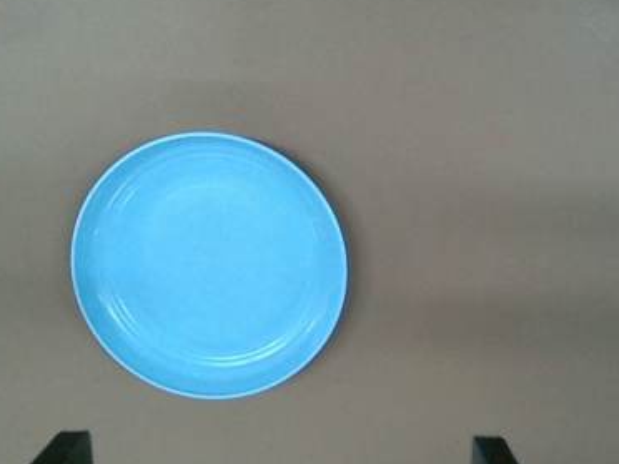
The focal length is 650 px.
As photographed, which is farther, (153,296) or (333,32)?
(153,296)

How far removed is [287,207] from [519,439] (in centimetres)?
26.1

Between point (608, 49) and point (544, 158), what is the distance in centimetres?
8.6

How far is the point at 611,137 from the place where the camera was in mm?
449

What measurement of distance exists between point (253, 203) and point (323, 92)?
0.10 meters

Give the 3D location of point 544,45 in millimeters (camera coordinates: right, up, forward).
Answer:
(163, 129, 437)

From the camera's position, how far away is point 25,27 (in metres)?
0.46

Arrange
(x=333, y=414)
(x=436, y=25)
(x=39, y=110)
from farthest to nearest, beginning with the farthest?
1. (x=333, y=414)
2. (x=39, y=110)
3. (x=436, y=25)

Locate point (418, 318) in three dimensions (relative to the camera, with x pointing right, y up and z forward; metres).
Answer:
(0.083, -0.065, 0.488)

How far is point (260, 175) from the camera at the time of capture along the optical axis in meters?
0.46

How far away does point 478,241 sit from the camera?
1.547ft

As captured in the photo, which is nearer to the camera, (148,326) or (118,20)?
(118,20)

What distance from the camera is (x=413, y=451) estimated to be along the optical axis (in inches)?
20.21

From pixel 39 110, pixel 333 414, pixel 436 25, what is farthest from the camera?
pixel 333 414

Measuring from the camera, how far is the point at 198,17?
0.45m

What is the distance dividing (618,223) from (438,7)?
204 mm

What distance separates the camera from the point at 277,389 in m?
0.51

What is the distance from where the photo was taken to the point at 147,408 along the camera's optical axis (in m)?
0.52

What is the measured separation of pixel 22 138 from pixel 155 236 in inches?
4.75

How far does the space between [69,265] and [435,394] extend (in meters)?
0.30

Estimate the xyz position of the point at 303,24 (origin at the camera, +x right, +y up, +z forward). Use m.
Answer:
(-0.004, 0.145, 0.444)

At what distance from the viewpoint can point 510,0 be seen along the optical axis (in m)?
0.43

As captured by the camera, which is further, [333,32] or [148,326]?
[148,326]
